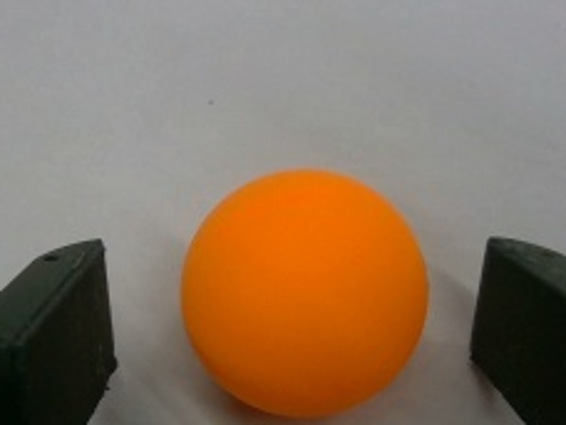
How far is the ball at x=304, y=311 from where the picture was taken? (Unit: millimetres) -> 76 millimetres.
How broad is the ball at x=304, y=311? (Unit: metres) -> 0.037 metres.
